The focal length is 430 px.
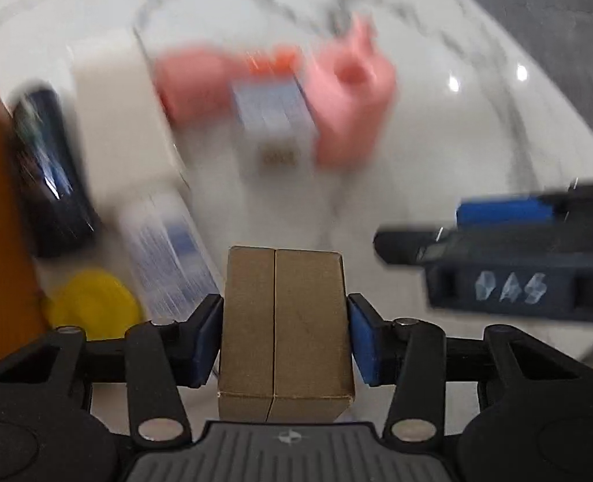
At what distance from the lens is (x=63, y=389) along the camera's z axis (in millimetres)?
70

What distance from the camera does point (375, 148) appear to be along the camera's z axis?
0.945 ft

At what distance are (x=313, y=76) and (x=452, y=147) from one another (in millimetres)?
127

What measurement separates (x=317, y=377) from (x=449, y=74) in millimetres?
311

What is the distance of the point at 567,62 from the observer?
3.646 feet

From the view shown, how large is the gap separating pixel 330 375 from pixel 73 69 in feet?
0.894

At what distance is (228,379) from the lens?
11.7 cm

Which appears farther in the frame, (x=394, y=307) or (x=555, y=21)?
(x=555, y=21)

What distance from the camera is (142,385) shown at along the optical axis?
7.5 cm

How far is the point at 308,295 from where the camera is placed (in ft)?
0.437

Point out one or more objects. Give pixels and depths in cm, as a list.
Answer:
- small brown cardboard box (284, 325): 12.7 cm
- marble table (432, 93): 32.2 cm

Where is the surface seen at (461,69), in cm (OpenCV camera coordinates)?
(14.8, -15.1, 34.4)

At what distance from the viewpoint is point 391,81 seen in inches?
9.17

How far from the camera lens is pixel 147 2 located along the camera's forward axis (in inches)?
13.47

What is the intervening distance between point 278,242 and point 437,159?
0.132m

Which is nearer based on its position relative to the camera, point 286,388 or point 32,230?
point 286,388

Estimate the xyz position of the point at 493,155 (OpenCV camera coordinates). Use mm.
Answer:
(152, -63, 302)

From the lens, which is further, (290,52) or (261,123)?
(290,52)
